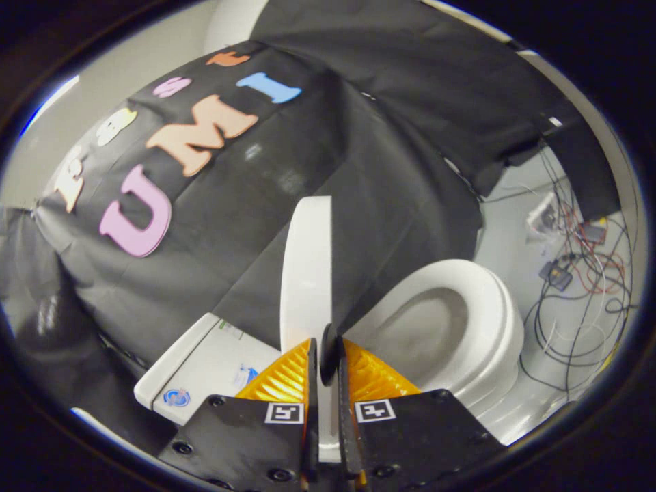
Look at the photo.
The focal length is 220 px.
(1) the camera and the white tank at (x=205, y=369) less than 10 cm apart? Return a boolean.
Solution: false
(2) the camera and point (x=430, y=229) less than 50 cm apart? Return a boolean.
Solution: false
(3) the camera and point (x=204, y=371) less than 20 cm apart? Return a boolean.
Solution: false
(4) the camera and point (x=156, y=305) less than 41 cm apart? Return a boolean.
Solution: false
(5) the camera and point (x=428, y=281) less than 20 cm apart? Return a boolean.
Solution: false
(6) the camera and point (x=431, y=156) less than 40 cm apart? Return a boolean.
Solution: false
